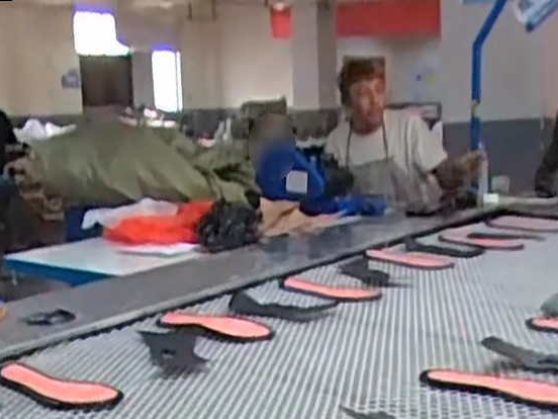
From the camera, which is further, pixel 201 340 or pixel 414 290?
pixel 414 290

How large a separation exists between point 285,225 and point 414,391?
44.50 inches

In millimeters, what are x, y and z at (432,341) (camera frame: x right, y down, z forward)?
(266, 229, 1371)

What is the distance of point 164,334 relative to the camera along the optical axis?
130.6cm

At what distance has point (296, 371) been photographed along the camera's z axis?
3.779 feet

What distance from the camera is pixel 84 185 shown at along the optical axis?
8.690 feet

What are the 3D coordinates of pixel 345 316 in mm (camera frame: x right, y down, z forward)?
(120, 194, 1434)

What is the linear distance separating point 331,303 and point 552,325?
404mm

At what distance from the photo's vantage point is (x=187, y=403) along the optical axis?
1025mm

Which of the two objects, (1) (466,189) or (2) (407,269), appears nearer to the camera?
(2) (407,269)

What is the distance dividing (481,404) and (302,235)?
1.161 metres

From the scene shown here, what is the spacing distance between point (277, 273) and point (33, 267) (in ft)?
2.264

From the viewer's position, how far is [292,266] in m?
1.711

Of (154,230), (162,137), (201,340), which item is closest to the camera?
(201,340)

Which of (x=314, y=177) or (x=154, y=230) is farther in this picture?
(x=314, y=177)

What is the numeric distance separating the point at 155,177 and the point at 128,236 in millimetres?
301

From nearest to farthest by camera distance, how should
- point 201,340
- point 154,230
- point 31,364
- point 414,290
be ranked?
1. point 31,364
2. point 201,340
3. point 414,290
4. point 154,230

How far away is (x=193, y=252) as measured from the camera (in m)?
1.894

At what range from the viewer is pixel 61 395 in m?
1.043

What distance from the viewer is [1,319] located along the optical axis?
51.89 inches

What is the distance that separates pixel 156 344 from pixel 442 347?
0.492 meters

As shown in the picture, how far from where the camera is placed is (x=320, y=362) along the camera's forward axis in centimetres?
119.4

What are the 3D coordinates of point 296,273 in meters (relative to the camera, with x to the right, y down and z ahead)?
(0.038, 0.137, 1.682)
